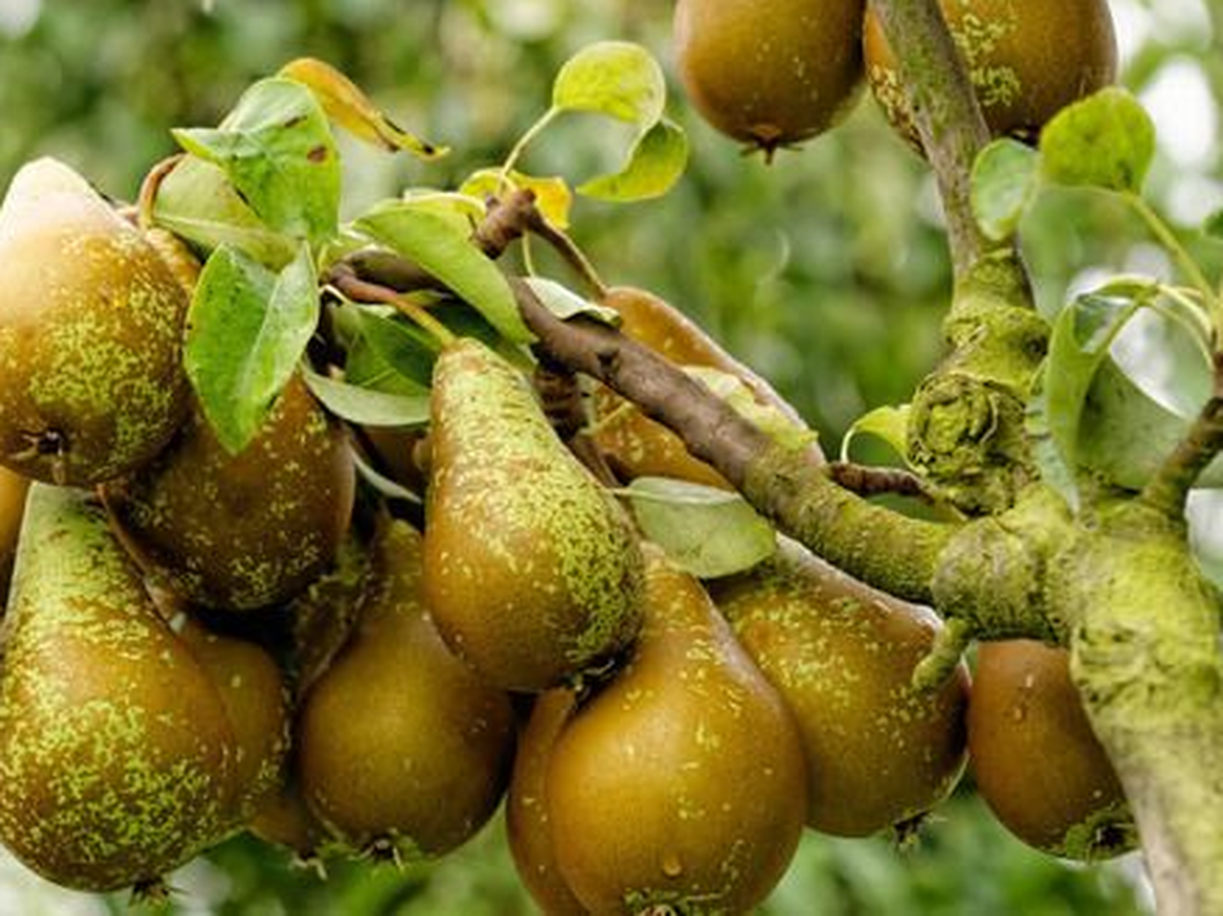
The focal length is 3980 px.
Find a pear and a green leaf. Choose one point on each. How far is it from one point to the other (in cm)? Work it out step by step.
Pear: pixel (96, 716), depth ≈ 105.8 cm
Green leaf: pixel (247, 339), depth ≈ 103.8 cm
Difference in the image plane ≈ 10.8 cm
Depth difference = 105.8 - 103.8 = 2.0 cm
Total distance = √(difference in the image plane² + depth difference²) = √(10.8² + 2.0²) = 11.0 cm
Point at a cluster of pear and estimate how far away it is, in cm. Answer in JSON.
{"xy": [358, 643], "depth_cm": 112.5}
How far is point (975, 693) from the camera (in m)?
1.063
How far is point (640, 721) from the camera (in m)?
1.049
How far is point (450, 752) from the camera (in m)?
1.103
